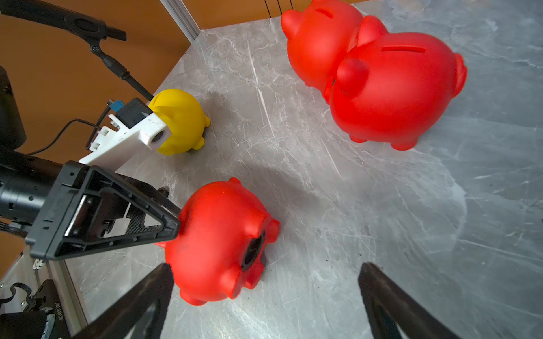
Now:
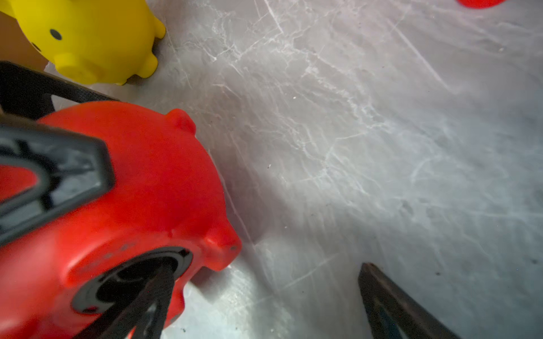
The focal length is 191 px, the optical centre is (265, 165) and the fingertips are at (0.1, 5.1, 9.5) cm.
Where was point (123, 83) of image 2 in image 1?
[184, 152]
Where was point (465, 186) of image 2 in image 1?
[341, 222]
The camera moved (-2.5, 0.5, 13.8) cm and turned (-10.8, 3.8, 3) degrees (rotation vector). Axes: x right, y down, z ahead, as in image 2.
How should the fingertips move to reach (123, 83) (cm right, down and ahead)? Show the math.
Match in image 1: (184, 152)
Lens distortion: small
With the camera's turn undone = (184, 152) rotated by (10.8, -3.8, -3) degrees = (164, 119)
Shift in x = 164 − 123 = 41 px
Pixels from centre = 164 − 265 = -101 px
Depth = (focal length × move right − pixels from centre × move ahead) / shift = (191 × (-2.5) − (-101) × 13.8) / 41 = (-477.5 − (-1393.8)) / 41 = 916.3 / 41 = 22.3 cm
Right of the camera ≈ -16.6 cm
Down from the camera ≈ -9.0 cm
From the fingertips = (right, down, depth) − fingertips = (-16.6, -9.0, 22.3) − (0.1, 5.1, 9.5) = (-16.7, -14.1, 12.8) cm
Is that point where the fingertips would close? no
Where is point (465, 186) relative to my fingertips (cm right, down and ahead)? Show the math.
Match in image 1: (341, 222)
Lens distortion: small
With the camera's turn undone = (341, 222) rotated by (10.8, -3.8, -3) degrees = (326, 180)
Shift in x = 326 − 465 = -139 px
Pixels from centre = 326 − 265 = 61 px
Depth = (focal length × move right − pixels from centre × move ahead) / shift = (191 × (-2.5) − 61 × 13.8) / (-139) = (-477.5 − 841.8) / (-139) = -1319.3 / (-139) = 9.5 cm
Right of the camera = (x − centre x) × depth / focal length = (465 − 265) × 9.5 / 191 = 9.9 cm
Down from the camera = (y − centre y) × depth / focal length = (186 − 165) × 9.5 / 191 = 1.0 cm
From the fingertips = (right, down, depth) − fingertips = (9.9, 1.0, 9.5) − (0.1, 5.1, 9.5) = (9.8, -4.1, 0.0) cm
Is that point where the fingertips would close? no
